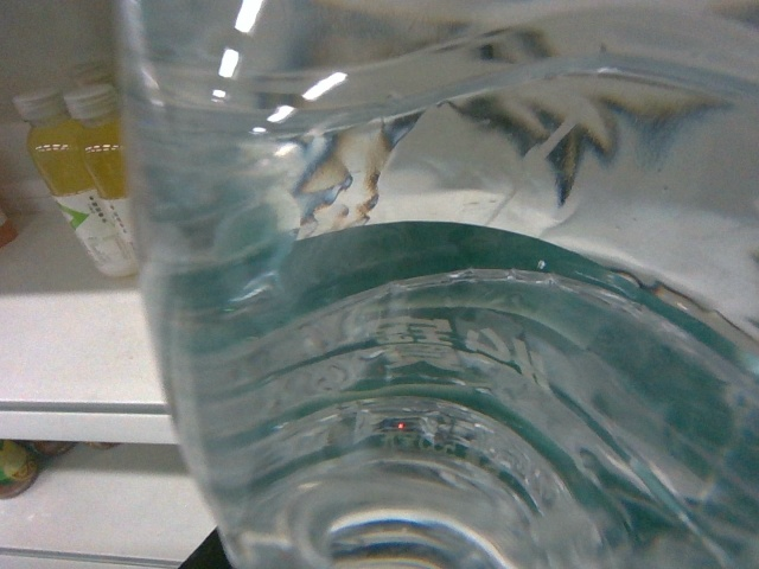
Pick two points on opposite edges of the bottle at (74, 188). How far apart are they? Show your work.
Real size ≈ 17.7 cm
Endpoints: (36, 91), (109, 275)
Size in the image = √((109 - 36)² + (275 - 91)²) = 198 px
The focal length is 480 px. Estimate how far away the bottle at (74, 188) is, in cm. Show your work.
Depth = focal length × real size / size in the image = 480 × 17.7 / 198 = 42.9 cm
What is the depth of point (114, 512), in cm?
61.6
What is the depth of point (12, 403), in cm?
38.3
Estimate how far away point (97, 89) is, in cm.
38.3
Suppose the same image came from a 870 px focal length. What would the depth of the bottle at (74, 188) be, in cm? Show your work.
Depth = focal length × real size / size in the image = 870 × 17.7 / 198 = 77.8 cm
